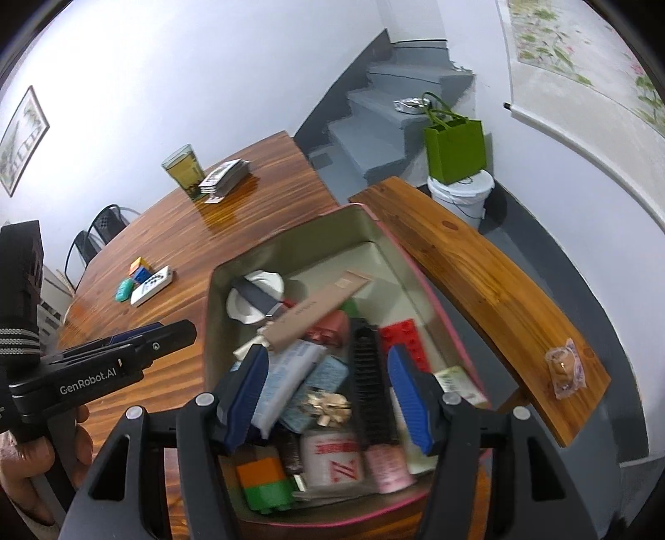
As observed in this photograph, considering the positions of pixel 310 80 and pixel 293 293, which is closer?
pixel 293 293

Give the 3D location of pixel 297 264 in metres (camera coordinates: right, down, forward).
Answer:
(-0.034, -0.023, 0.288)

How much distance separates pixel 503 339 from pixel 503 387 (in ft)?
1.308

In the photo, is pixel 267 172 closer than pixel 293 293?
No

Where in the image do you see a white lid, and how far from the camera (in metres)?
[273,282], 0.259 metres

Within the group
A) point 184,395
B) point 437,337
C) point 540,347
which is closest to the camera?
point 437,337

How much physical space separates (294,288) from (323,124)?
1.860 m

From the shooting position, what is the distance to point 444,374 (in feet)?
0.476

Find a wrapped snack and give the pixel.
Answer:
[565,369]

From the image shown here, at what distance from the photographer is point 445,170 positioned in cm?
91.6

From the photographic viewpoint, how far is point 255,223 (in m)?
0.391

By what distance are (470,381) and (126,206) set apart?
2583 millimetres

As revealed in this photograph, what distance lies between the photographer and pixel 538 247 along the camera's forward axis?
2.790ft

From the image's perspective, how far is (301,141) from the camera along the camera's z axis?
1753mm

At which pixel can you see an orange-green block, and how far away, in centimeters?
(263, 482), 13.6 centimeters

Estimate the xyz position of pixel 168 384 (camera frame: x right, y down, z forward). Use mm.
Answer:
(-196, 123, 252)

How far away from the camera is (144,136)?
4.428 ft

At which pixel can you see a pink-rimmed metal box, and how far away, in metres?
(290,253), 0.274 metres

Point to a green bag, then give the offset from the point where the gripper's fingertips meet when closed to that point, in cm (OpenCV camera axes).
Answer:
(455, 151), offset (52.9, -58.9, 73.2)

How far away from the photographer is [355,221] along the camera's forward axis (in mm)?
261

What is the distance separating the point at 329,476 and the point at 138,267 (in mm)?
487

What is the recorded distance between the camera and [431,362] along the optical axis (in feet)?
0.616

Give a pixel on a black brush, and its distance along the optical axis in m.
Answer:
(368,374), 0.163 m
